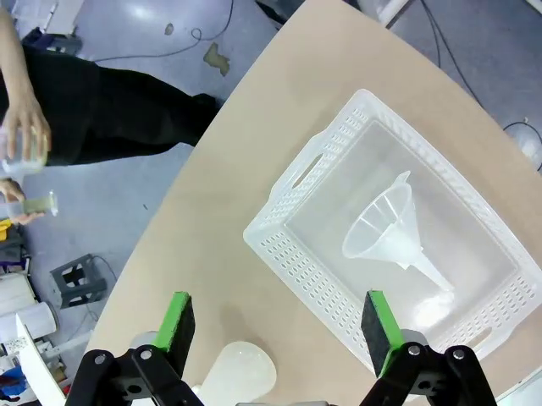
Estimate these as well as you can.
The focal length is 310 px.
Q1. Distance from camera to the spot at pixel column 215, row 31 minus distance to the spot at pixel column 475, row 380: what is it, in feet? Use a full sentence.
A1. The difference in camera distance, the spot at pixel column 215, row 31 minus the spot at pixel column 475, row 380, is 4.5ft.

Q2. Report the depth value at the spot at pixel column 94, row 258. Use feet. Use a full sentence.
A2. The distance from the camera to the spot at pixel column 94, row 258 comes out to 7.2ft.

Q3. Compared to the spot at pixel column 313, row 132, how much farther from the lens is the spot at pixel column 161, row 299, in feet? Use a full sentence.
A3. The distance from the camera to the spot at pixel column 161, row 299 exceeds that to the spot at pixel column 313, row 132 by 0.6ft.

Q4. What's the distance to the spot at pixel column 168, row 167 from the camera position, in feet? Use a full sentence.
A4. Looking through the camera, the spot at pixel column 168, row 167 is about 5.4ft away.

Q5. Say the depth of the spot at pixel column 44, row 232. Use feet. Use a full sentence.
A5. The estimated depth of the spot at pixel column 44, row 232 from the camera is 8.9ft.

